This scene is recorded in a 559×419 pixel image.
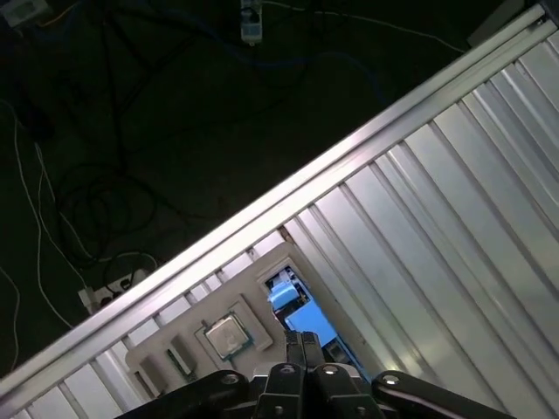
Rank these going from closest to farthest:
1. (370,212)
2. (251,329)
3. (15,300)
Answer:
(251,329) < (370,212) < (15,300)

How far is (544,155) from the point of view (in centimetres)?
37.4

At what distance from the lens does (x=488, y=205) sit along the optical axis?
370mm

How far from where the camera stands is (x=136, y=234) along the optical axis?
118.9 cm

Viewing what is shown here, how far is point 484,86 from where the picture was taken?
37.6 centimetres

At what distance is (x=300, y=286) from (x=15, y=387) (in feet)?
1.118

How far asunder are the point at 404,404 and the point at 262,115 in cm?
119.1

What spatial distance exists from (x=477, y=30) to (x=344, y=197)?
124.6 centimetres

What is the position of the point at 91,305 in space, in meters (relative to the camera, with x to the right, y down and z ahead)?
(-0.624, 0.302, 1.136)

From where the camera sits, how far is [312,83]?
122.7cm

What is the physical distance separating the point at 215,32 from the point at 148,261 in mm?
839

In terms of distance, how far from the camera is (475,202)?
0.370 meters

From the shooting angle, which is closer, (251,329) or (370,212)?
(251,329)

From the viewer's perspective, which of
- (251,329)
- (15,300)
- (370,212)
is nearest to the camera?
(251,329)

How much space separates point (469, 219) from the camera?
0.369 meters

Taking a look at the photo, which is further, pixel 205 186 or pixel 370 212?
pixel 205 186

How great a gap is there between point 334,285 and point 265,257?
7.8 centimetres

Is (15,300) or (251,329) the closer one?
(251,329)

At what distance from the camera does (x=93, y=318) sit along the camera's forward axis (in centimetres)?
35.6

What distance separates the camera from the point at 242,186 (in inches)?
47.26

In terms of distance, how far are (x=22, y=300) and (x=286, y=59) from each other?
1.250 m

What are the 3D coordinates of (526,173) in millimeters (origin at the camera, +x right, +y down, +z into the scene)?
(269, -45, 372)

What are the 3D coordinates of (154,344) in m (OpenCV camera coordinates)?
(-0.127, 0.132, 0.348)
